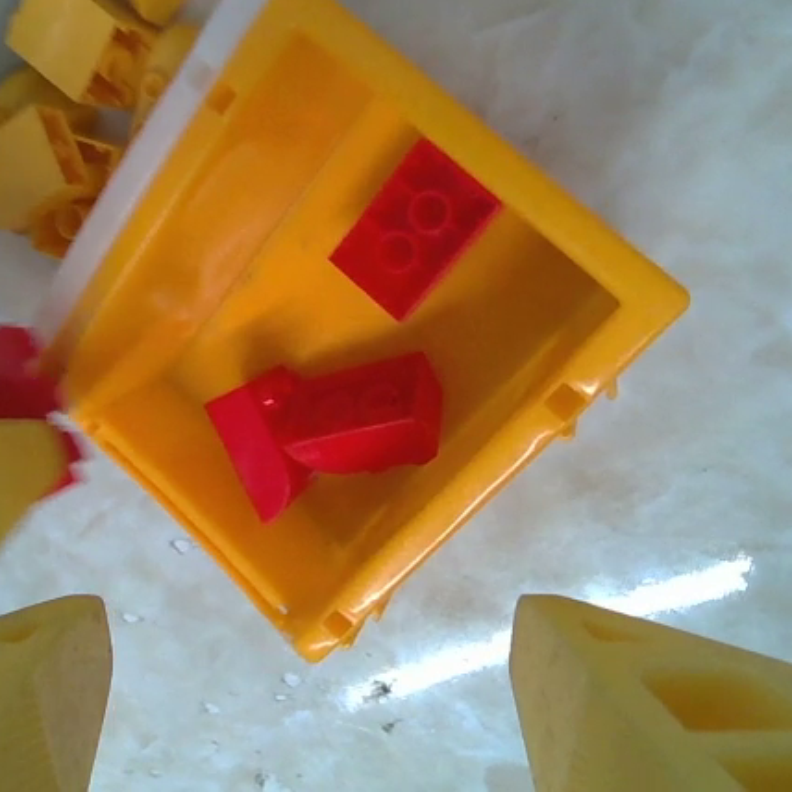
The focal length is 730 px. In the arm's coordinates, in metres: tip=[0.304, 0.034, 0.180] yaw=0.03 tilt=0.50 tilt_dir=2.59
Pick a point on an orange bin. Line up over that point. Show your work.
Orange bin: pixel (217, 287)
Going straight down, the gripper lands at: (511, 382)
Offset right in the image ≈ -0.102 m
Offset up in the image ≈ 0.028 m
Image right, in the arm's axes = (cos(yaw), sin(yaw)) = (cos(0.03), sin(0.03)) = (1.000, 0.030)
Image up, in the arm's axes = (-sin(yaw), cos(yaw)) = (-0.030, 1.000)
Move = offset right × image right + offset up × image up = -0.102 × (1.000, 0.030) + 0.028 × (-0.030, 1.000) = (-0.103, 0.025) m
Goal = tip + move = (0.304, 0.034) + (-0.103, 0.025) = (0.201, 0.059) m
Length of the move = √((-0.103)² + 0.025²) = 0.106 m
Lined up before moving (within 0.02 m)? 0.106 ≥ 0.02, so no
